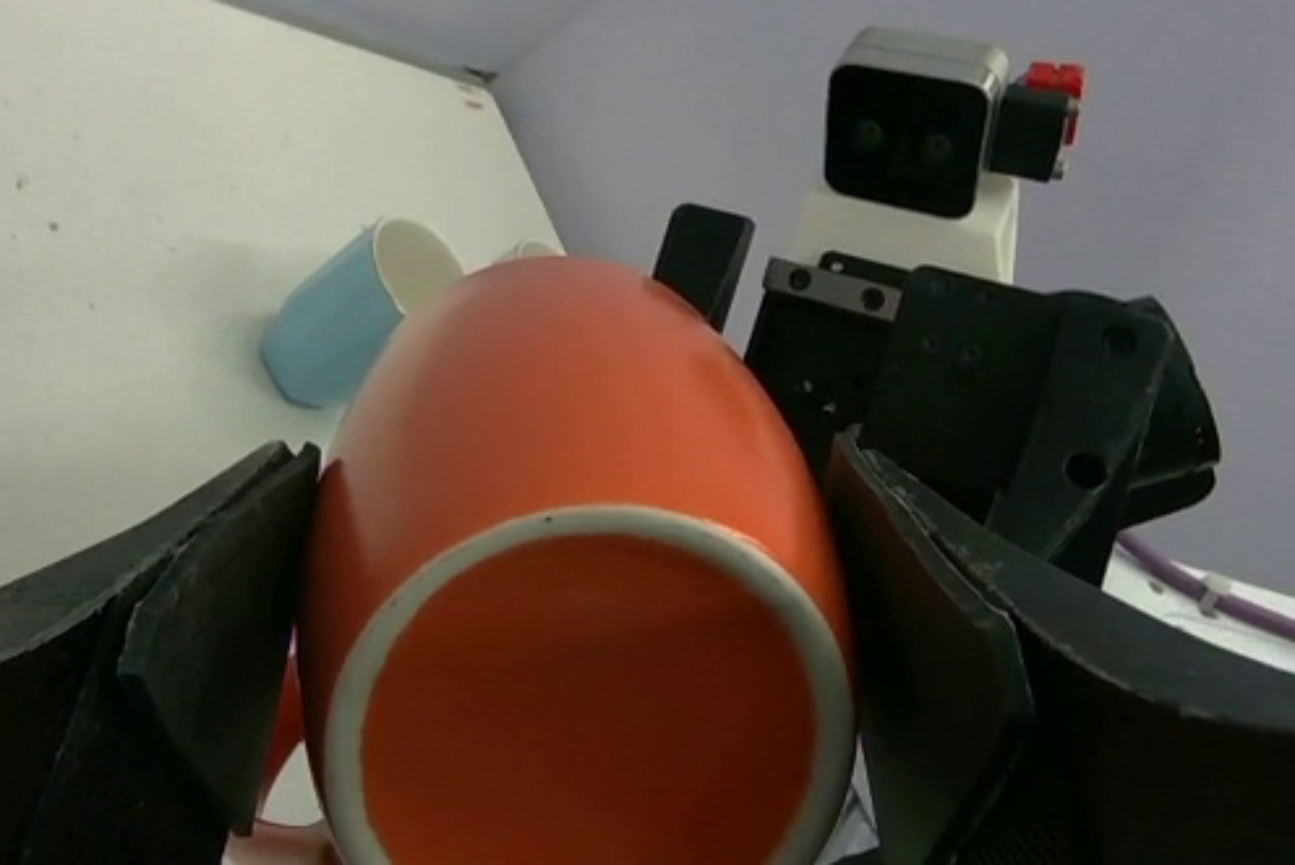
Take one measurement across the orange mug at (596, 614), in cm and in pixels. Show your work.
Physical size ≈ 6.5 cm
Endpoints: (309, 545), (849, 676)
Size in the image = √((849 − 309)² + (676 − 545)²) = 556 px
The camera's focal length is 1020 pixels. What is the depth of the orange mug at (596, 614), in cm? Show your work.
Depth = focal length × physical size / size in the image = 1020 × 6.5 / 556 = 11.9 cm
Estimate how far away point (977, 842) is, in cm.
8.0
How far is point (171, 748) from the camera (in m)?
0.098
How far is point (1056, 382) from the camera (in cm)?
22.7
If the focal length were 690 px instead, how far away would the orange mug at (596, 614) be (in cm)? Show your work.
Depth = focal length × physical size / size in the image = 690 × 6.5 / 556 = 8.1 cm
